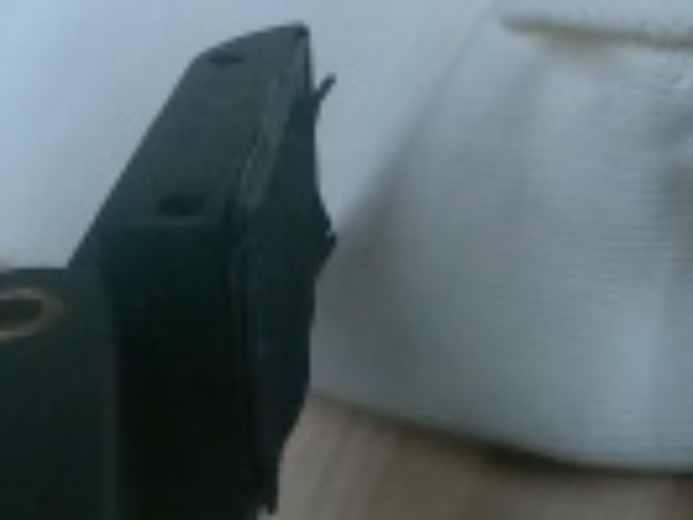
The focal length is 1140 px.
### please estimate depth for the point at (501,65)
(in meters) No need to be exact. Just the number.
0.10

### Depth check: which is nearer the camera, the point at (139,244) or the point at (433,149)?
point at (139,244)

### What's the range from the camera to the point at (517,107)? (in meters) No need to be exact. Just the number.
0.10

### Using depth, how far is the point at (81,438) from the point at (406,380)? (in meters) No need to be exact. Just the number.
0.05

### What's the straight distance from the point at (648,55) over to the point at (433,149)? (in meters) No need to be exact. Just the number.
0.02

### How far off is the point at (81,438) from whoever took this picture? (in meters) No need to be exact. Just the number.
0.06

### what is distance of the point at (648,55) to the camera
(in meters) No need to be exact. Just the number.
0.10

### I want to know how far the point at (406,380) is from the camera. (in meters) No need to be exact. Just the number.
0.11

